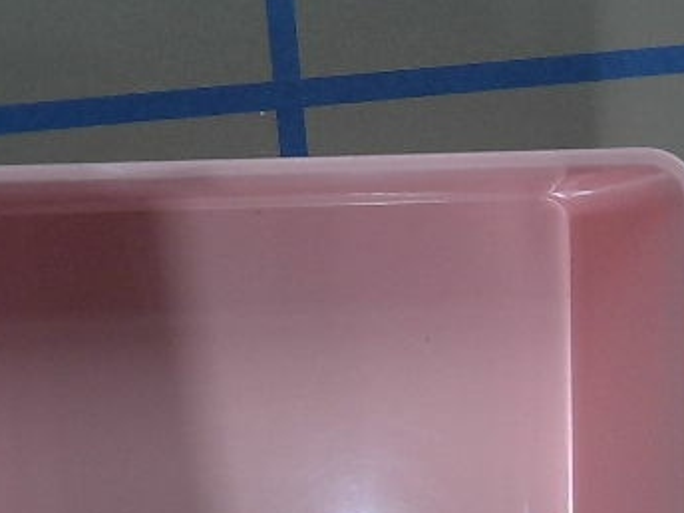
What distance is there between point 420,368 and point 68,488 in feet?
0.446

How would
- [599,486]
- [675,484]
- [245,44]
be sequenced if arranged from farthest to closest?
[245,44]
[599,486]
[675,484]

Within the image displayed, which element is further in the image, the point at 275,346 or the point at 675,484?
the point at 275,346

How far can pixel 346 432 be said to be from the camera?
13.28 inches

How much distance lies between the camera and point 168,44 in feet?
1.094

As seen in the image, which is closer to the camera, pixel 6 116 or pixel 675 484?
pixel 675 484

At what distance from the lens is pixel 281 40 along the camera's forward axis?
33.3cm

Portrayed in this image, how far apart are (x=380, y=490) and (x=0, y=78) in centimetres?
20.2

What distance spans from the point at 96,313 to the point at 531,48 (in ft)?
0.603

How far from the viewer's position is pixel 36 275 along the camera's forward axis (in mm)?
335

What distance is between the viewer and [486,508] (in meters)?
0.338

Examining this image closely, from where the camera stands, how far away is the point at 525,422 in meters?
0.336

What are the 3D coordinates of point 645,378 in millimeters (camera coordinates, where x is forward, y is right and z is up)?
(266, 89, -36)

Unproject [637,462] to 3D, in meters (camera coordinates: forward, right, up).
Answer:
(0.274, 0.090, -0.063)

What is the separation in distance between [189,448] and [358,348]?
72mm

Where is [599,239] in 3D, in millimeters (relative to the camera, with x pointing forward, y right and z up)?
(306, 87, 6)

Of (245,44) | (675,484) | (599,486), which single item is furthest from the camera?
(245,44)

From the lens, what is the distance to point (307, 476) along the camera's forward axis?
1.110 feet

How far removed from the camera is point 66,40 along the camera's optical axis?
33.4 cm

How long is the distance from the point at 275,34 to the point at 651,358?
0.566 ft

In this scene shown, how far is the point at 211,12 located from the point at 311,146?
5.8 cm

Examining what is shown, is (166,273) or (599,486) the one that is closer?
(599,486)

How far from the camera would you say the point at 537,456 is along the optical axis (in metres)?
0.337
